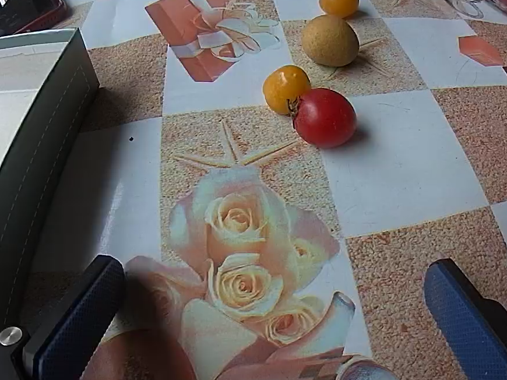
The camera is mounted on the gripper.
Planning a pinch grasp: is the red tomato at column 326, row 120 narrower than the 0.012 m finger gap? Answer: No
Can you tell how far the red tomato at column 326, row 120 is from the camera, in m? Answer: 0.131
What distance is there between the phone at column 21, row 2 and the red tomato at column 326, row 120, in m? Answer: 0.263
